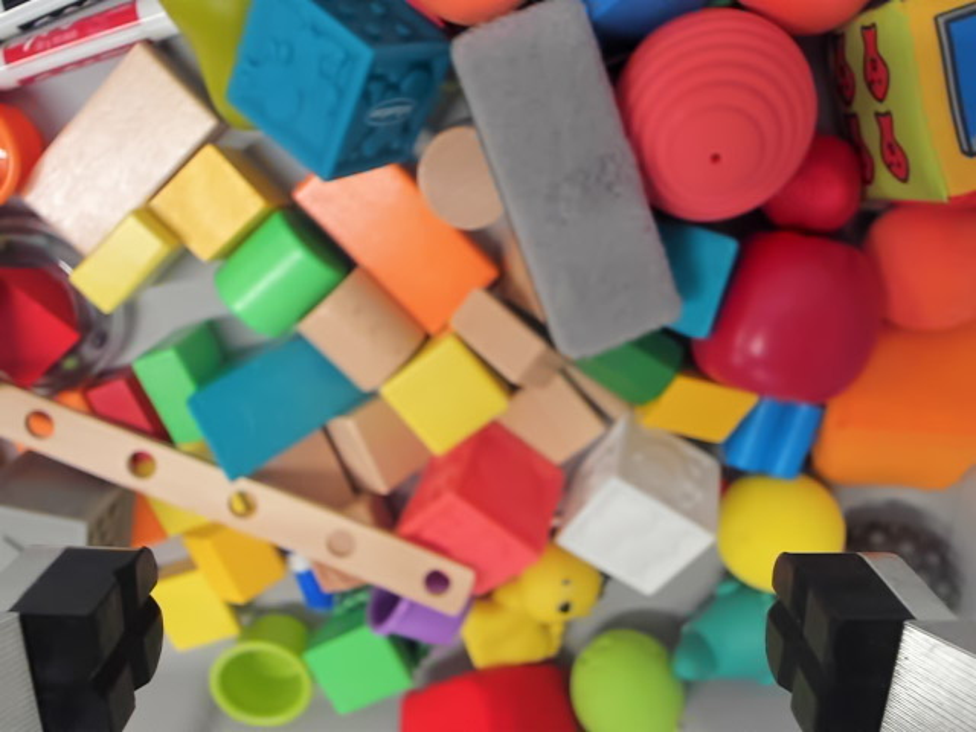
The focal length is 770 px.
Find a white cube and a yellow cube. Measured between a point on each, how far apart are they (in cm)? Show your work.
White cube: pixel (642, 502), depth ≈ 34.8 cm
Yellow cube: pixel (446, 392), depth ≈ 35.8 cm
Difference in the image plane ≈ 10.2 cm
Depth difference = 35.8 − 34.8 = 1.0 cm
Straight-line distance = √(difference in the image plane² + depth difference²) = √(10.2² + 1.0²) = 10.2 cm
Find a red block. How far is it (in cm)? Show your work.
Position in the image: (482, 504)
Edge pixels: (449, 556), (530, 449)
Size in pixels = √((530 − 449)² + (556 − 449)²) = 134 px
Actual size ≈ 6.5 cm
Depth = focal length × actual size / size in pixels = 770 × 6.5 / 134 = 37.4 cm
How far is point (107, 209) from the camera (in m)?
0.349
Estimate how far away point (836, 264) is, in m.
0.318
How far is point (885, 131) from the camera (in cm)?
32.0
